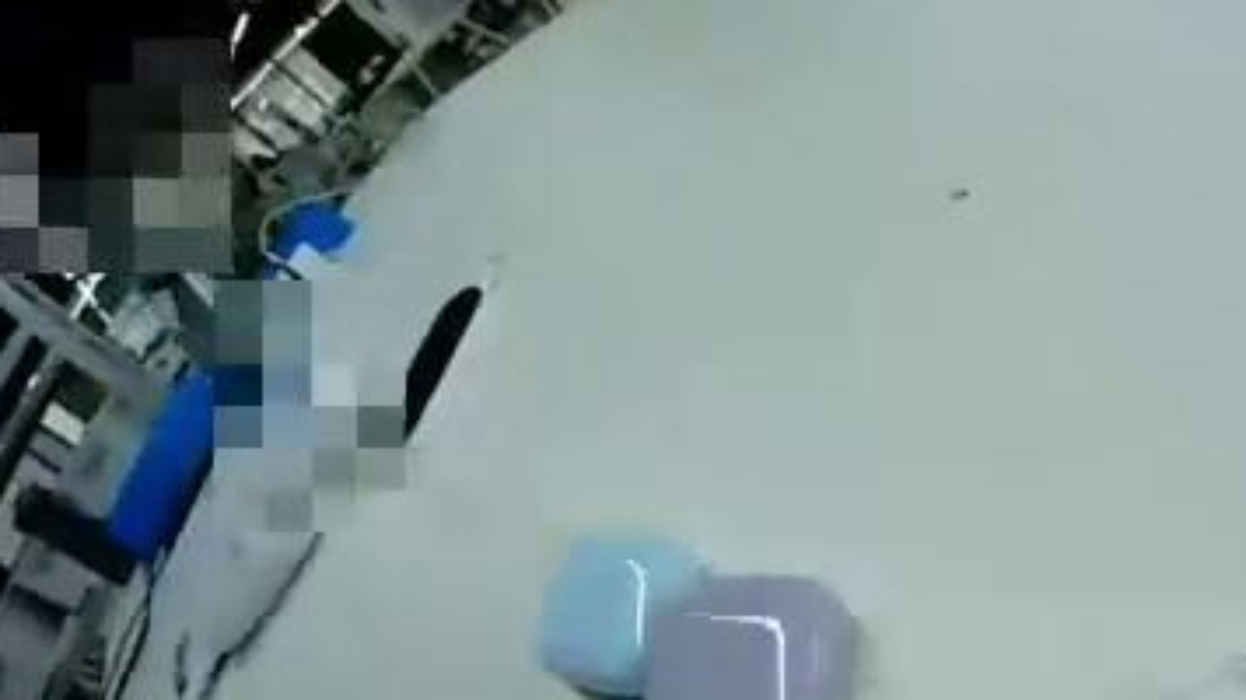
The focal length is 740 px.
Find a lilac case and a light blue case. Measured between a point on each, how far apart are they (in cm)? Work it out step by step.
Lilac case: at (747, 659), depth ≈ 15.9 cm
Light blue case: at (614, 610), depth ≈ 19.7 cm
Offset in the image plane ≈ 3.0 cm
Depth offset = 19.7 - 15.9 = 3.8 cm
Total distance = √(offset in the image plane² + depth offset²) = √(3.0² + 3.8²) = 4.8 cm
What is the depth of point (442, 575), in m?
0.307
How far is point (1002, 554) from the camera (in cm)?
15.2
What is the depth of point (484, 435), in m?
0.349
